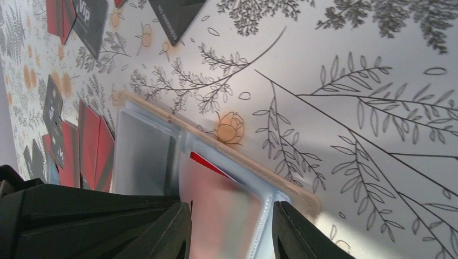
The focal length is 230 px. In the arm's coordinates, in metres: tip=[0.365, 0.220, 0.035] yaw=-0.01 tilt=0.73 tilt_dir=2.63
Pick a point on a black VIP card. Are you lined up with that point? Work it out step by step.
Black VIP card: at (88, 16)
Spot straight below the gripper: (258, 200)
Offset right in the image ≈ -0.184 m
Offset up in the image ≈ 0.127 m
Image right, in the arm's axes = (cos(yaw), sin(yaw)) = (cos(-0.01), sin(-0.01)) = (1.000, -0.010)
Image up, in the arm's axes = (-sin(yaw), cos(yaw)) = (0.010, 1.000)
Move = offset right · image right + offset up · image up = -0.184 · (1.000, -0.010) + 0.127 · (0.010, 1.000) = (-0.183, 0.129) m
New position = tip + move = (0.365, 0.220) + (-0.183, 0.129) = (0.182, 0.349) m
Length of the move = √((-0.183)² + 0.129²) = 0.224 m
Lined up (within 0.02 m)? 0.224 ≥ 0.02, so no
